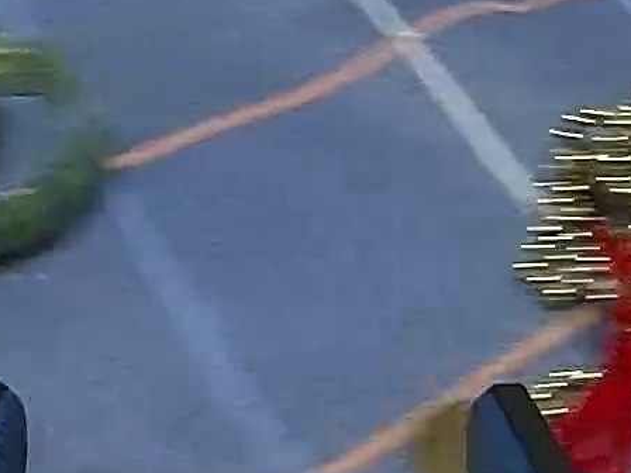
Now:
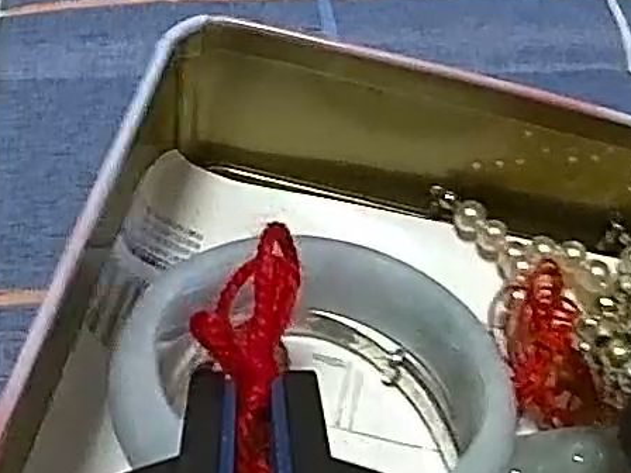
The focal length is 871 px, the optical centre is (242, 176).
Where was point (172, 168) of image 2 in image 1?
out of view
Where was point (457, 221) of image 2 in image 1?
out of view
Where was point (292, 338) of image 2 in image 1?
out of view
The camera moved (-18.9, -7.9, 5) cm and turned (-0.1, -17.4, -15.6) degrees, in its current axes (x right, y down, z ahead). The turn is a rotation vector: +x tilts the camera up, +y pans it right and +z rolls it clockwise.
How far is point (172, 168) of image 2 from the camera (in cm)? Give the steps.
Match in image 1: out of view, so can't triangulate
Depth by eye ≈ 19.2 cm
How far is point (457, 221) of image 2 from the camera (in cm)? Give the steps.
Match in image 1: out of view, so can't triangulate
Depth by eye ≈ 18.7 cm
